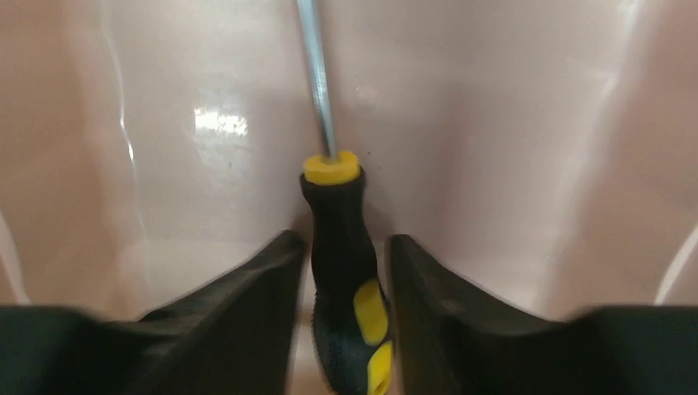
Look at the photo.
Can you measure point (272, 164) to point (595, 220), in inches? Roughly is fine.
4
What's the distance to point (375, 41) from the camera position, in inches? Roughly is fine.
4
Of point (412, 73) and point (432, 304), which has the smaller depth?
point (432, 304)
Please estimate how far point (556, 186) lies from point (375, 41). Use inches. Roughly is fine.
3
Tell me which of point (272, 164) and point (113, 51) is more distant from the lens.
point (272, 164)
